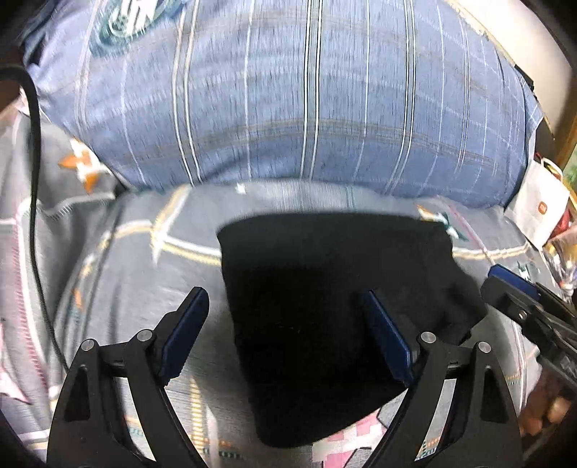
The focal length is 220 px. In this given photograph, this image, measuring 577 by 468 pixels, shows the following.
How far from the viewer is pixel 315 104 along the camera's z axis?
0.787ft

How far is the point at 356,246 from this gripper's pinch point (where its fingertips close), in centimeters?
5.5

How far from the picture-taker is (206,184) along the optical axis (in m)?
0.284

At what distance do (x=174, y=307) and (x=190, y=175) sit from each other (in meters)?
0.184

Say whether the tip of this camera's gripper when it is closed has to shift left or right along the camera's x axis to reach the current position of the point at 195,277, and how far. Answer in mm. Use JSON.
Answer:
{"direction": "left", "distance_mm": 78}

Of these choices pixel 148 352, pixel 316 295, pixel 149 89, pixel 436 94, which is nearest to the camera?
pixel 148 352

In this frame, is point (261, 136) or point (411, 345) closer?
point (411, 345)

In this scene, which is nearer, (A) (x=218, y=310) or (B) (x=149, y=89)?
(A) (x=218, y=310)

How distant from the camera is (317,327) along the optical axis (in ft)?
0.355

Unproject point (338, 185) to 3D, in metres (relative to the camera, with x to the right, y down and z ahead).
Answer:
(0.076, -0.072, 0.309)

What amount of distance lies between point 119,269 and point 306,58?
12.39 inches

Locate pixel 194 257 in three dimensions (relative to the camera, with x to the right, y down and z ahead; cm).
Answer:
(-8.5, 2.0, 19.7)

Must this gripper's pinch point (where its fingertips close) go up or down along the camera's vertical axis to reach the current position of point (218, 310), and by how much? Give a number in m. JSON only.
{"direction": "down", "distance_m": 0.025}

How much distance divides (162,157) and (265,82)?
16.0cm

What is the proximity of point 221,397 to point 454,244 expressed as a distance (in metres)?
0.346

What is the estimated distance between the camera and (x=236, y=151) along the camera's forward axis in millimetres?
260

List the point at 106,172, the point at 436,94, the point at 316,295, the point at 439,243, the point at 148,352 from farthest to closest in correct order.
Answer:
1. the point at 436,94
2. the point at 106,172
3. the point at 439,243
4. the point at 316,295
5. the point at 148,352

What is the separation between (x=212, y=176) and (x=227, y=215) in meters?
0.076

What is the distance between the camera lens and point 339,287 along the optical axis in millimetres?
122

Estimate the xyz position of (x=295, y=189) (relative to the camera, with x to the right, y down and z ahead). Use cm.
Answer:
(1.2, -6.0, 28.4)

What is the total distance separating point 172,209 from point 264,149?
0.137 meters

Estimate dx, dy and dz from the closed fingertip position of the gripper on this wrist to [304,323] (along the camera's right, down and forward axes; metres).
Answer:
(0.010, 0.011, -0.022)

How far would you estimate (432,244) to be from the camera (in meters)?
0.160

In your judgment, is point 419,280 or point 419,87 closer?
point 419,280

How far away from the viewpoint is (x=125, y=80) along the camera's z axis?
0.549ft

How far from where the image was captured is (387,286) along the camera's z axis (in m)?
0.128

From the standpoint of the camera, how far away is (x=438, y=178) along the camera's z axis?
341mm
